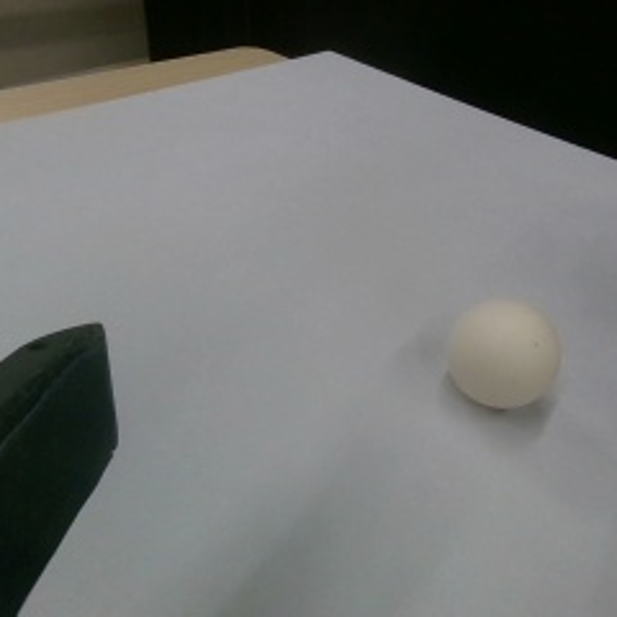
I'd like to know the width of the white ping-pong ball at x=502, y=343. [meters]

0.037 m

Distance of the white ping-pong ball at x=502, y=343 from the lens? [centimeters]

18.9 cm

